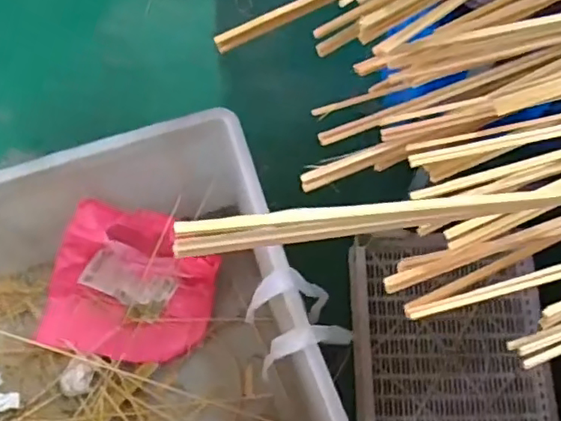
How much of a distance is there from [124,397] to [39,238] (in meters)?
0.250

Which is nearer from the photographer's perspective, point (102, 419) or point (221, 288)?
point (102, 419)

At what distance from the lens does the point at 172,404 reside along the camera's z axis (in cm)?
83.5

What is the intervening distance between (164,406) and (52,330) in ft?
0.662

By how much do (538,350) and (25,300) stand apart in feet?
2.780

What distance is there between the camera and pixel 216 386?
0.875 m

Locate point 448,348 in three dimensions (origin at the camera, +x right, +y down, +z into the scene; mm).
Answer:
(233, 192, 822)

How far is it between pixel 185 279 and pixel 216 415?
19.5 centimetres

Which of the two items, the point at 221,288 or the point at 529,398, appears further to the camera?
the point at 221,288

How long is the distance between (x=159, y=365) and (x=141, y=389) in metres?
0.041

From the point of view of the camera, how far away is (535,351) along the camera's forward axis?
8.44 inches

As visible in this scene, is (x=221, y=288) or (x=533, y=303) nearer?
(x=533, y=303)

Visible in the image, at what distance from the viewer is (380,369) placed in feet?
2.639

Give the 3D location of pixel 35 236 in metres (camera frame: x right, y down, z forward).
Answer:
(-0.337, 0.036, 0.841)

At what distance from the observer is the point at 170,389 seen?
845 millimetres

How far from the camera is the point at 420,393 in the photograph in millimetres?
805

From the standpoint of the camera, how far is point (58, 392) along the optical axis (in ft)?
2.793

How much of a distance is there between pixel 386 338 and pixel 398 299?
0.058m

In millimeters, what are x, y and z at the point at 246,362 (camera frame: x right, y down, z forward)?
(-49, 221, 871)

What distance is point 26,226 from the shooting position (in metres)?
0.813

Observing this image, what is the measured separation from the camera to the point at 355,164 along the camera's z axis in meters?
0.237
